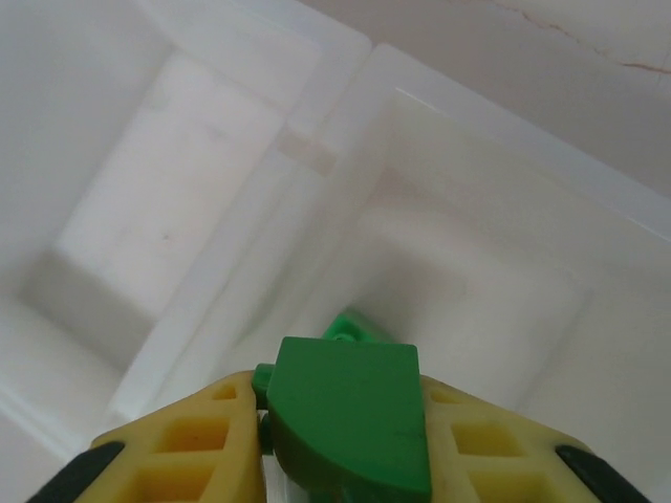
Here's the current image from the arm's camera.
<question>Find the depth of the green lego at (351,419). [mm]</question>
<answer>about 69 mm</answer>
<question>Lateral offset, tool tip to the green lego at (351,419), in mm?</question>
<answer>right by 2 mm</answer>
